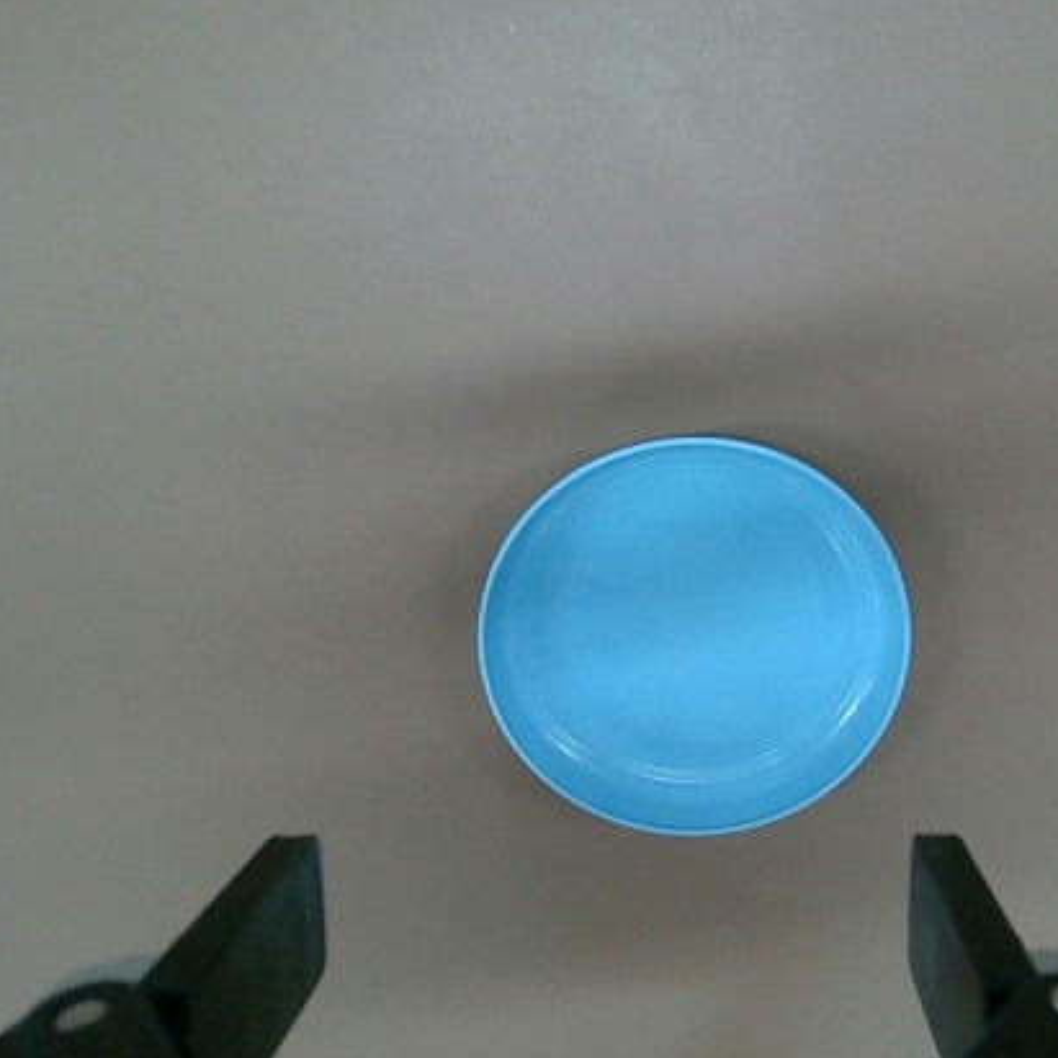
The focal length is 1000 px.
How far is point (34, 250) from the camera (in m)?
0.428
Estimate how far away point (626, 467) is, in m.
0.451
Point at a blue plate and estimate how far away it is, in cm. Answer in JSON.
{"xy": [693, 611], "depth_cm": 47.1}
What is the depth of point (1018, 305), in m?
0.443
